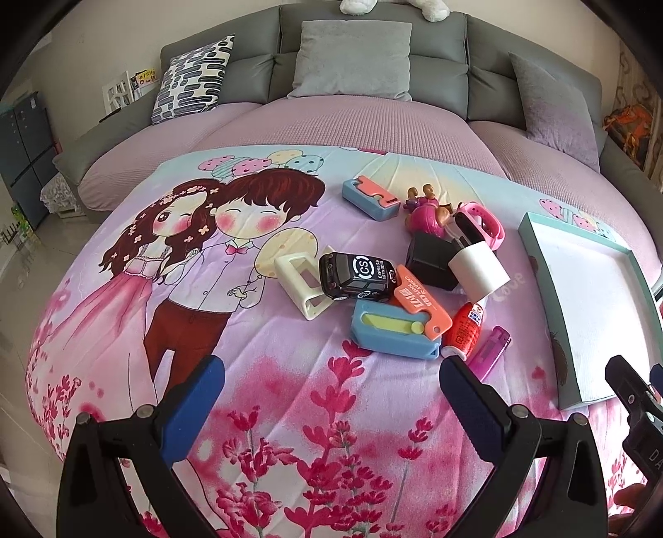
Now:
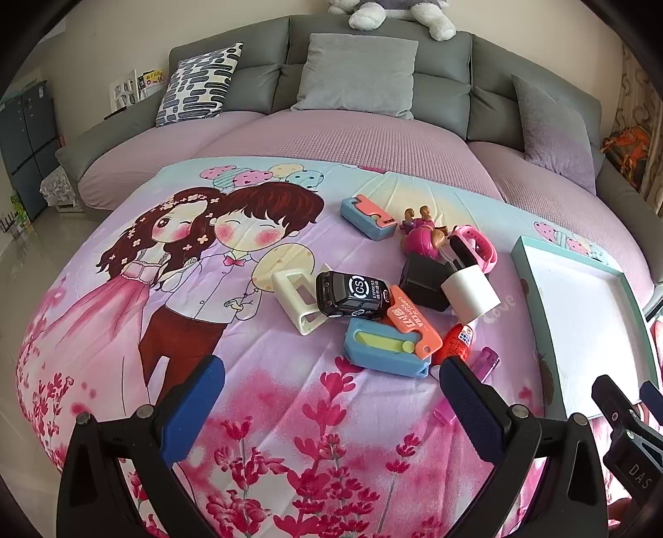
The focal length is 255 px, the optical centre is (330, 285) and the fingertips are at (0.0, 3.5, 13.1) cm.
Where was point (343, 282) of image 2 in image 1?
[347, 262]
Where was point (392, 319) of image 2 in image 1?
[399, 299]
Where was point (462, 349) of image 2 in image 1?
[473, 328]
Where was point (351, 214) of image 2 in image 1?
[353, 196]
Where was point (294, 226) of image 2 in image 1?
[296, 210]
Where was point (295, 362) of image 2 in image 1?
[302, 348]
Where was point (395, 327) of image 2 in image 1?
[402, 308]
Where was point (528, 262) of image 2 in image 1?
[536, 239]
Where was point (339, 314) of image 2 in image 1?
[345, 296]
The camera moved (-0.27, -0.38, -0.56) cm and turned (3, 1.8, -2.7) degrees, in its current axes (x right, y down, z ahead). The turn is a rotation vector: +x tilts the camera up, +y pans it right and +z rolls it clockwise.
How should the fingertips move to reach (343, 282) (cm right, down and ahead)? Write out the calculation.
In image 1: (347, 262)
Lens distortion: small
Corrected for the turn = (347, 262) rotated by (-3, -1.8, 2.7) degrees = (340, 276)
Shift in y = 276 - 282 = -6 px, too small to triangulate
Depth by eye ≈ 18.1 cm
Right of the camera = (x - centre x) · depth / focal length = (343 - 330) · 18.1 / 255 = 0.9 cm
Down from the camera = (y - centre y) · depth / focal length = (282 - 285) · 18.1 / 255 = -0.2 cm
Offset = (right, down, depth) - fingertips = (0.9, -0.2, 18.1) - (0.0, 3.5, 13.1) = (0.9, -3.7, 5.0) cm
If I closed now, would that point be between the fingertips? no
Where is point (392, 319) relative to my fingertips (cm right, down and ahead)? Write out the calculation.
In image 1: (399, 299)
Lens distortion: small
Corrected for the turn = (399, 299) rotated by (-3, -1.8, 2.7) degrees = (390, 315)
Shift in y = 315 - 319 = -4 px, too small to triangulate
Depth by eye ≈ 19.9 cm
Right of the camera ≈ 5.0 cm
Down from the camera ≈ 2.7 cm
Offset = (right, down, depth) - fingertips = (5.0, 2.7, 19.9) - (0.0, 3.5, 13.1) = (5.0, -0.8, 6.8) cm
If I closed now, would that point be between the fingertips? no
